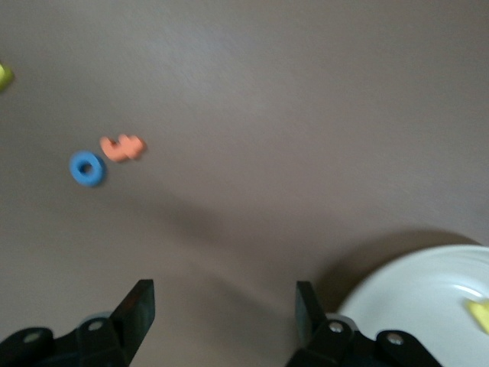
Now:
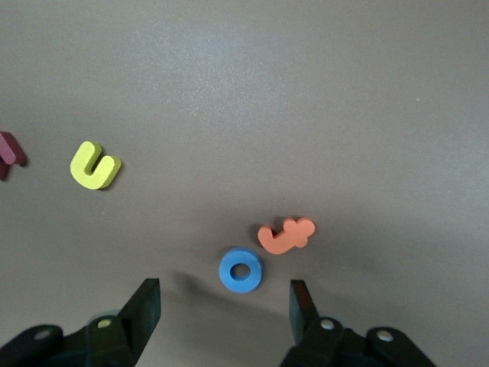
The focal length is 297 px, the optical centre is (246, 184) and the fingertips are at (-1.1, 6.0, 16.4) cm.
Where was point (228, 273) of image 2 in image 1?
[77, 168]
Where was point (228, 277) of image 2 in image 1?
[76, 171]
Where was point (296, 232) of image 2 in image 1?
[128, 146]
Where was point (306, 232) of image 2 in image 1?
[135, 147]
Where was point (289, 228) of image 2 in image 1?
[123, 142]
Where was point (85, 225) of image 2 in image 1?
out of view
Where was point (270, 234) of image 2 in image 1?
[109, 143]
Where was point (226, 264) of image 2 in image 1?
[76, 161]
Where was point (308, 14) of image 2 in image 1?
out of view
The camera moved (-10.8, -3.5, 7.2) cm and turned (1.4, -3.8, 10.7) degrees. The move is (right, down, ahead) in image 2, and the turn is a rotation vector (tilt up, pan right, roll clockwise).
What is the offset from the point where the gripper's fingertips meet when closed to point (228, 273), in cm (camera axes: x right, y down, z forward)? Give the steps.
In image 1: (77, 168)
Lens distortion: small
With the camera's turn undone = (77, 168) rotated by (-1.4, 3.8, -10.7) degrees = (103, 204)
Parallax in x = 103 - 228 = -125 px
Pixels from centre = 103 - 246 = -143 px
Depth = (focal length * move right - pixels from centre * move ahead) / parallax = (297 * (-10.8) - (-143) * 7.2) / (-125) = (-3207.6 - (-1029.6)) / (-125) = -2178 / (-125) = 17.4 cm
Right of the camera = (x - centre x) * depth / focal length = (228 - 246) * 17.4 / 297 = -1.1 cm
Down from the camera = (y - centre y) * depth / focal length = (273 - 184) * 17.4 / 297 = 5.2 cm
Offset = (right, down, depth) - fingertips = (-1.1, 5.2, 17.4) - (-1.1, 6.0, 16.4) = (0.0, -0.8, 1.0) cm
Between the fingers? maybe
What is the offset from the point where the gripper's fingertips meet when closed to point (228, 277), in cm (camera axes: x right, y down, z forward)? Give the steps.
In image 1: (76, 171)
Lens distortion: small
With the camera's turn undone = (76, 171) rotated by (-1.4, 3.8, -10.7) degrees = (102, 207)
Parallax in x = 102 - 228 = -126 px
Pixels from centre = 102 - 246 = -144 px
Depth = (focal length * move right - pixels from centre * move ahead) / parallax = (297 * (-10.8) - (-144) * 7.2) / (-126) = (-3207.6 - (-1036.8)) / (-126) = -2170.8 / (-126) = 17.2 cm
Right of the camera = (x - centre x) * depth / focal length = (228 - 246) * 17.2 / 297 = -1.0 cm
Down from the camera = (y - centre y) * depth / focal length = (277 - 184) * 17.2 / 297 = 5.4 cm
Offset = (right, down, depth) - fingertips = (-1.0, 5.4, 17.2) - (-1.1, 6.0, 16.4) = (0.1, -0.6, 0.8) cm
Between the fingers? maybe
